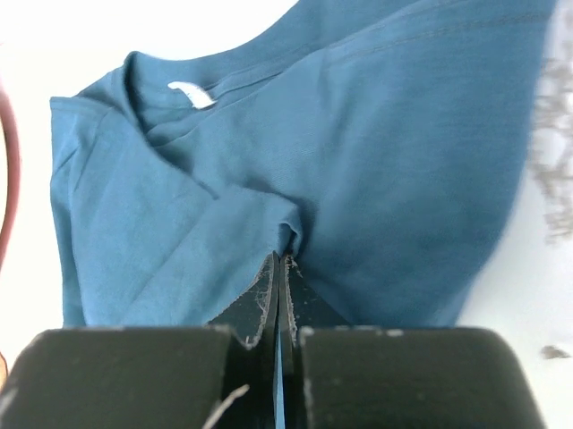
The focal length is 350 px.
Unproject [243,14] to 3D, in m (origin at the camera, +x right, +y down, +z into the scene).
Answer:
(-0.019, -0.096, 0.166)

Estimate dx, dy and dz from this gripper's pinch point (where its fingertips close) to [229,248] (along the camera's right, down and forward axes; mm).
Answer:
(-23, -6, 9)

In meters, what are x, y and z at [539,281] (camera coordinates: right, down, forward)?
(0.075, 0.020, 0.102)

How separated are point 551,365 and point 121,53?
27.4cm

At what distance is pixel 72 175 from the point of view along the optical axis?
0.218 m

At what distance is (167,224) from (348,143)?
0.103 m

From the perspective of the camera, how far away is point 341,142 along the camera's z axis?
13.2 cm

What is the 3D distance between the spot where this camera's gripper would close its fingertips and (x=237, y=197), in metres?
0.036

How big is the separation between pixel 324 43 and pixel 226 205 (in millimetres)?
81

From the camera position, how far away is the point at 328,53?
0.136m

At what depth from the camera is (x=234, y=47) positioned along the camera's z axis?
0.170 metres

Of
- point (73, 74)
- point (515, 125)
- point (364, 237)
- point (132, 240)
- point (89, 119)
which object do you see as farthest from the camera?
point (73, 74)

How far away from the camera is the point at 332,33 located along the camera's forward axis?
0.458ft

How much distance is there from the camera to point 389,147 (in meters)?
0.121

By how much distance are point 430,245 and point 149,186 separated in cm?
14.4

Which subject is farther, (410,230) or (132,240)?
(132,240)

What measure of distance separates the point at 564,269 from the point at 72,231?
9.65 inches

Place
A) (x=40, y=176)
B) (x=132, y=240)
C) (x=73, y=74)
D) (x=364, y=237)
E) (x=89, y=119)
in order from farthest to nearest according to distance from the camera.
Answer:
(x=40, y=176) > (x=73, y=74) > (x=89, y=119) > (x=132, y=240) > (x=364, y=237)

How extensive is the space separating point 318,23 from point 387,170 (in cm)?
7.0

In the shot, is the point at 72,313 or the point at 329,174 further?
the point at 72,313

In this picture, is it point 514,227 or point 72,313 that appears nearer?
point 514,227

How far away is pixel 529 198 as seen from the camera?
10.3 cm

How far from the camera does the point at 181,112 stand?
0.188 metres

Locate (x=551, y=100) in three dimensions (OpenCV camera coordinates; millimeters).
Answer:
(76, -33, 99)

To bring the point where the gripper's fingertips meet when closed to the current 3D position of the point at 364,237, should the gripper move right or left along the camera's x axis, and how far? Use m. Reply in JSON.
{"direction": "right", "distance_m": 0.031}

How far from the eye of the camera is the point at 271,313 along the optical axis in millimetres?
87

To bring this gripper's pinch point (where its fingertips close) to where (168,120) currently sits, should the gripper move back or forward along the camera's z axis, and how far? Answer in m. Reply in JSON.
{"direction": "forward", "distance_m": 0.044}
